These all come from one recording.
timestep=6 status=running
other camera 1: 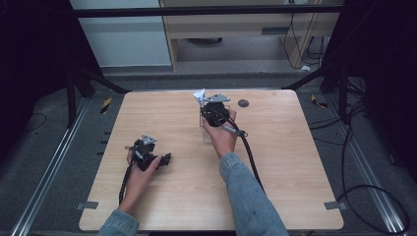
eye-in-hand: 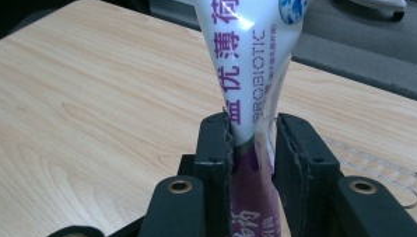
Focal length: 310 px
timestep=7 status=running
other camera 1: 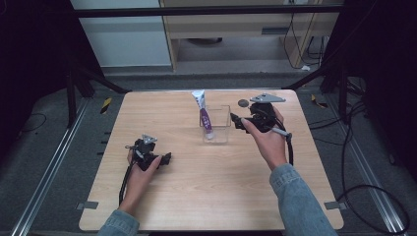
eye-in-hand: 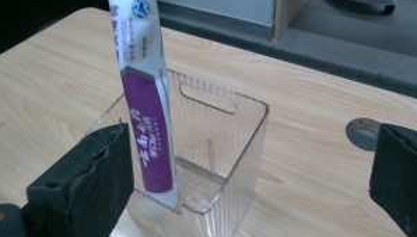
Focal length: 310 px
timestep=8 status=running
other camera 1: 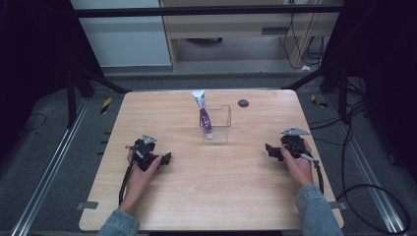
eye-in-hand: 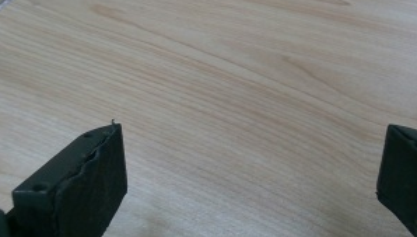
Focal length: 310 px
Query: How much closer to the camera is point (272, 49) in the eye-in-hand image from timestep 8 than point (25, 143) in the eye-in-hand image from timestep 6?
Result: 119 mm
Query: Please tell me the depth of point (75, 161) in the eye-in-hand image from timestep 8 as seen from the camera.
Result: roughly 71 mm
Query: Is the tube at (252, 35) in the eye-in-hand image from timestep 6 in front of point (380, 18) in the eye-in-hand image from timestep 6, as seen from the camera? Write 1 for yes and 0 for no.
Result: 1
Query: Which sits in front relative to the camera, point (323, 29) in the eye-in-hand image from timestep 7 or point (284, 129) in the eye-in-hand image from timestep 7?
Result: point (284, 129) in the eye-in-hand image from timestep 7
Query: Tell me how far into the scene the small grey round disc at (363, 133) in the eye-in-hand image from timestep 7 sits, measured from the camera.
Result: roughly 335 mm
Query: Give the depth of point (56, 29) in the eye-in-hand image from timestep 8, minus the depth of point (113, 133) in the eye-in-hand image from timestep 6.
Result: -108 mm
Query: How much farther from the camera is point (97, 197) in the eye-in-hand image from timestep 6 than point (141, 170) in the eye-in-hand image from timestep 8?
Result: 113 mm
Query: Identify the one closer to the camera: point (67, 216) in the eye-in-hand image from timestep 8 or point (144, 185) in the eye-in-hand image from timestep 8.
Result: point (67, 216) in the eye-in-hand image from timestep 8
